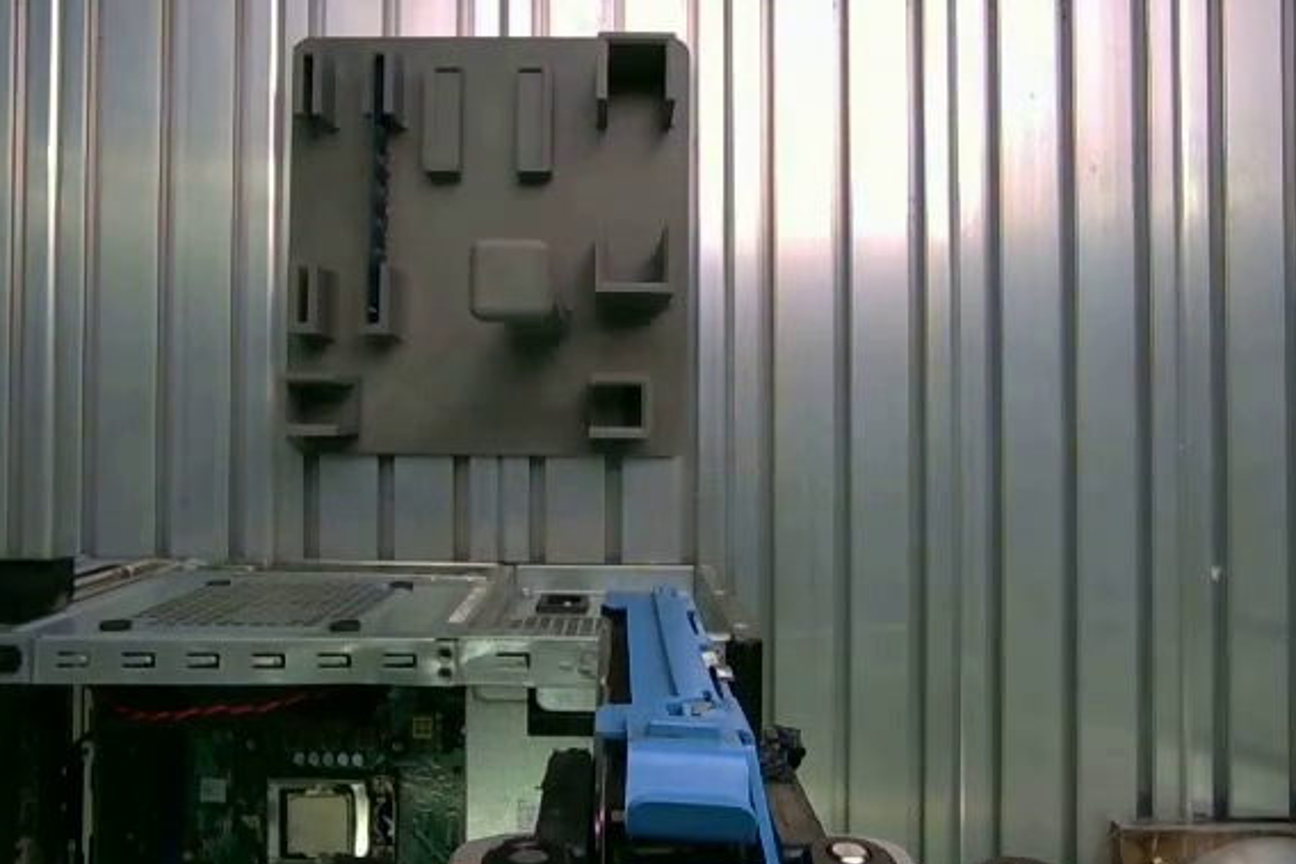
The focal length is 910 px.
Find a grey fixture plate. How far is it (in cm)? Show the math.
Location: (546, 345)
Edge pixels: (487, 39), (487, 454)
Size in pixels = 454 - 39 = 415 px
Actual size ≈ 21.4 cm
Distance from the camera = focal length * actual size / size in pixels = 910 * 21.4 / 415 = 46.9 cm
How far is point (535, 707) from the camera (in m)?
0.30
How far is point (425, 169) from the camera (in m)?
0.46
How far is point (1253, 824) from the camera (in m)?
0.46
